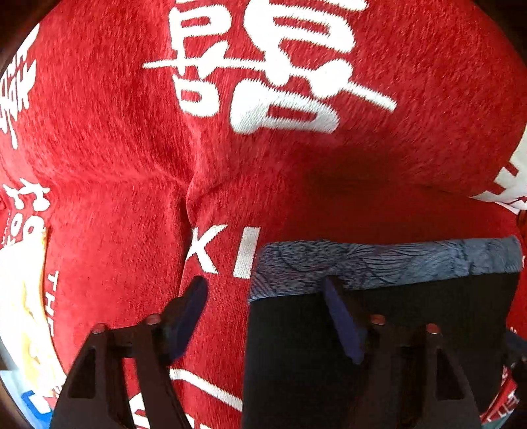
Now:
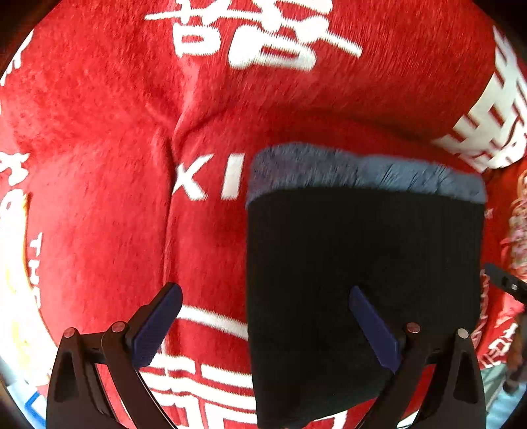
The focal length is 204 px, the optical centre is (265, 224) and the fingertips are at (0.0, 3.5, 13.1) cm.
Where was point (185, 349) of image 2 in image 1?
[188, 406]
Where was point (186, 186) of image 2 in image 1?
[199, 255]
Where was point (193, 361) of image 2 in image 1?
[193, 418]
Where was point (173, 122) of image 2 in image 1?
[185, 184]
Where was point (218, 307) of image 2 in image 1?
[221, 382]
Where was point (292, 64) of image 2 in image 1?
[309, 126]
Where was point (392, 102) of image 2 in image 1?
[430, 165]
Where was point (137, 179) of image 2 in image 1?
[149, 241]
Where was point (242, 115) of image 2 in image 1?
[259, 180]
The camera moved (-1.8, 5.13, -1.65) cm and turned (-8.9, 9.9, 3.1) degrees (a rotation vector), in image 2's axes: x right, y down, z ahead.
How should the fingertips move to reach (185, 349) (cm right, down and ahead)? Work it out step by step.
Match in image 1: (188, 406)
Lens distortion: too large to triangulate
Estimated depth ~ 17.4 cm
Right of the camera ~ -8.4 cm
Down from the camera ~ 13.1 cm
Offset = (right, down, depth) - fingertips = (-8.4, 13.1, 17.4) - (0.0, 3.5, 13.1) = (-8.4, 9.6, 4.3) cm
Between the fingers? no
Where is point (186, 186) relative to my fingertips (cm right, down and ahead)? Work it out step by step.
Match in image 1: (199, 255)
Lens distortion: too large to triangulate
Estimated depth ~ 21.9 cm
Right of the camera ~ -9.0 cm
Down from the camera ~ -4.4 cm
Offset = (right, down, depth) - fingertips = (-9.0, -4.4, 21.9) - (0.0, 3.5, 13.1) = (-9.0, -7.9, 8.8) cm
Between the fingers? no
